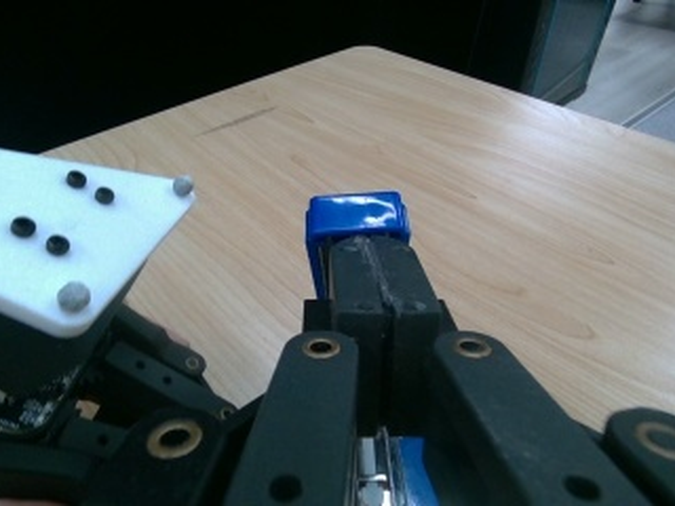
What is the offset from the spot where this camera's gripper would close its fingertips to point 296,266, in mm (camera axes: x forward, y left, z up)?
(173, 33, -2)

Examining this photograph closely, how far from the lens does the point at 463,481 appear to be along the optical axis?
0.06 meters

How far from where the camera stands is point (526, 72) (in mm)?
1344

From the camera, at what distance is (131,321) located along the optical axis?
15.8 cm

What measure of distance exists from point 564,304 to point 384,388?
21.3cm

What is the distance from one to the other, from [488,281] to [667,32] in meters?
3.16

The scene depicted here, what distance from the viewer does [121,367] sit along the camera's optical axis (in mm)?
143

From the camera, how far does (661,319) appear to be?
24.9 centimetres

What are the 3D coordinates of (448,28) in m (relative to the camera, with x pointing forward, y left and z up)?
(1.212, -0.293, 0.595)

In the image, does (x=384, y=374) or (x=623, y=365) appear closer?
(x=384, y=374)

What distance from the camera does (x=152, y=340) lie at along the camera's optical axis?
15.8 centimetres

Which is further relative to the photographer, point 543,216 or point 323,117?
point 323,117

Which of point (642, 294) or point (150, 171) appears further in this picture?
point (150, 171)

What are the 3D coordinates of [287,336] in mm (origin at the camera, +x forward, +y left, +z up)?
(245, 26, -44)

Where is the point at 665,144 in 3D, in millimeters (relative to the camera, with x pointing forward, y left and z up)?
(391, -279, 93)

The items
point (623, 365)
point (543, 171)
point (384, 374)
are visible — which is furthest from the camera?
point (543, 171)

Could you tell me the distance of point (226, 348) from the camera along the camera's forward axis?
239 millimetres

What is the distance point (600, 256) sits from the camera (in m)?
0.29

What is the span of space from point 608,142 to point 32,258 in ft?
1.43

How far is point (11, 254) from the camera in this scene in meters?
0.08

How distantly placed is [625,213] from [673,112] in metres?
1.97

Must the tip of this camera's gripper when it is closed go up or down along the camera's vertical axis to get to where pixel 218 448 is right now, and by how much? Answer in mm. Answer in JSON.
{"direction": "down", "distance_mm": 17}

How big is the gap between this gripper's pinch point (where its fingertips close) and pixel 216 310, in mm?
167

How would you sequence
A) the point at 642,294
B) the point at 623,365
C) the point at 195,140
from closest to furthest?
the point at 623,365 → the point at 642,294 → the point at 195,140

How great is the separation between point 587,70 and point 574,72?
0.514 feet

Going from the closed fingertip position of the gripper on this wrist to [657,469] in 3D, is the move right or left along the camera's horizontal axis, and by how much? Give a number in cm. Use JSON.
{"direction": "right", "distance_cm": 2.7}

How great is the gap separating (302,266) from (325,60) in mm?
361
